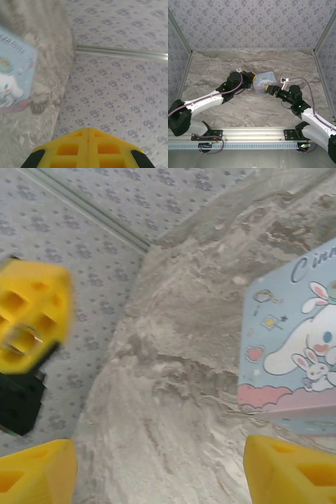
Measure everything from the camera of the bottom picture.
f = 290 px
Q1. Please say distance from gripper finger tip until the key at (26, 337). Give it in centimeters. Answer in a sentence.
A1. The Euclidean distance from the gripper fingertips to the key at (26, 337) is 7.2cm.

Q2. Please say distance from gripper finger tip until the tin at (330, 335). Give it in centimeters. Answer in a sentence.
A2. The Euclidean distance from the gripper fingertips to the tin at (330, 335) is 14.4cm.

